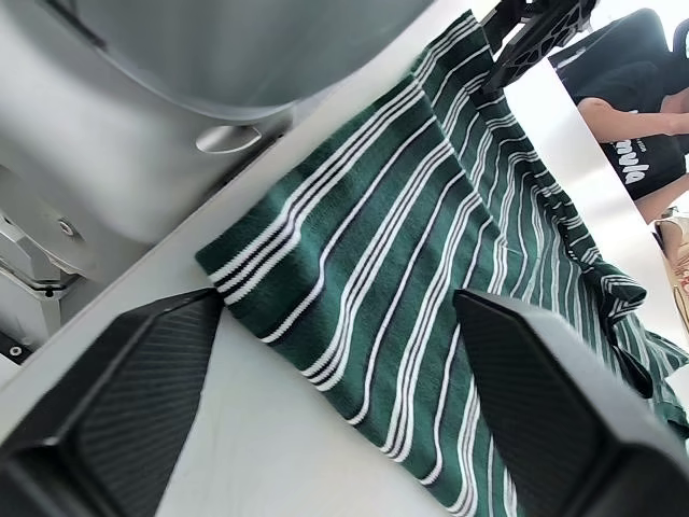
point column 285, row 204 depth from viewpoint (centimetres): 10.6
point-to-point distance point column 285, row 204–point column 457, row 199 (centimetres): 11.4
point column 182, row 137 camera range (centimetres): 10.0
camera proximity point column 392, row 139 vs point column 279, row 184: point column 279, row 184
